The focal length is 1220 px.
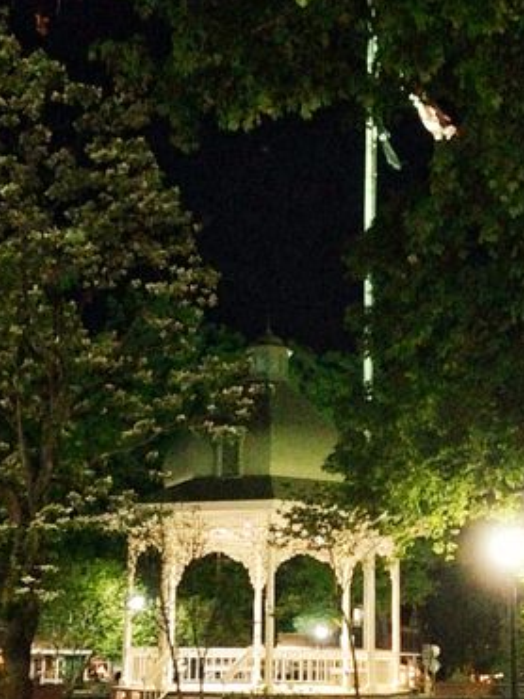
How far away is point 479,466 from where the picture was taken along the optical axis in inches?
631

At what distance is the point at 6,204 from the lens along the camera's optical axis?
13683 millimetres

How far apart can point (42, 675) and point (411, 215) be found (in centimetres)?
3014

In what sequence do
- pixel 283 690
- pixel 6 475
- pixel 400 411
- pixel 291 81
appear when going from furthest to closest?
pixel 283 690 → pixel 400 411 → pixel 6 475 → pixel 291 81

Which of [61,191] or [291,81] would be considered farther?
[61,191]

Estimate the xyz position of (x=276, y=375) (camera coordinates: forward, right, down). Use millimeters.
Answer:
(32805, 381, 714)

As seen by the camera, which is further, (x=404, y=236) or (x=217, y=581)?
(x=217, y=581)

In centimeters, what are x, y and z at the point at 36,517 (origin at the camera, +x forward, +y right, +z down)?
(1259, -233, 174)

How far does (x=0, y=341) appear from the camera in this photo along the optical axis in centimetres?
1295

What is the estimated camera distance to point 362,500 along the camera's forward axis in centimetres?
1872

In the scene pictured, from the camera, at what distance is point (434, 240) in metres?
12.7

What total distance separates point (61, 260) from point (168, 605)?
14.8 meters

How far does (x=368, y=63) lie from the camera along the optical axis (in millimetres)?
9945

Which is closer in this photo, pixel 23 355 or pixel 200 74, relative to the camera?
pixel 200 74

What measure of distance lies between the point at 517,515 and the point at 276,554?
12.2 meters

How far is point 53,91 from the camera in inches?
559

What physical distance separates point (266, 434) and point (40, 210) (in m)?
17.5

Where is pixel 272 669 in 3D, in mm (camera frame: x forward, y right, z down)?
(27963, 238, 7447)

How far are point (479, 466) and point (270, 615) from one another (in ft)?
41.6

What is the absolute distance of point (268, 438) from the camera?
3072 centimetres

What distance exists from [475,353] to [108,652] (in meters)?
24.8

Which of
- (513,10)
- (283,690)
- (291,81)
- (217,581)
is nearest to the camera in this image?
(513,10)

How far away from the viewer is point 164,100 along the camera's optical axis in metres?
9.87
